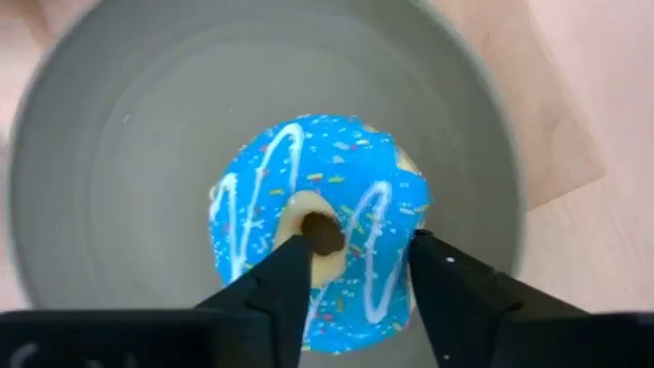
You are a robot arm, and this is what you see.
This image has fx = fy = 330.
> Should a person facing the camera turn right to look at the grey plate at 174,75?
A. yes
B. no
A
> Should a planner that only sees the left half of the picture be able to grasp the grey plate at 174,75?
A. yes
B. no
A
